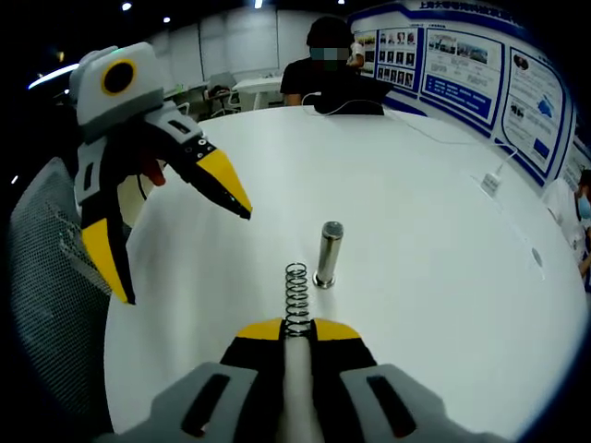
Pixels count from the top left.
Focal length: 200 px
Estimate the true distance between pixel 297,112 and the spring at 295,293. Answer in meters. Roughly is fine. Return JSON.
=> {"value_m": 0.51}
Estimate the true distance between pixel 425,372 and pixel 189,348. Answer in meters. Roughly is fine. Return JSON.
=> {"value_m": 0.17}
Estimate the true distance between pixel 402,89 and pixel 292,192. Answer in meters. Roughly is fine. Return JSON.
=> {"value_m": 3.17}
Estimate the true distance between pixel 417,121 and pixel 150,305. Answer in meters. Roughly is fine. Return JSON.
=> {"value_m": 0.81}
What's the range from the camera to the spring at 295,293 (meters)? Roughly is fine. Return JSON.
=> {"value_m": 0.14}
is pixel 425,372 behind pixel 417,121 depth-wise
Return JSON.
=> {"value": false}
quick q: pixel 402,89 farther from cam than pixel 150,305? Return JSON.
=> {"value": true}
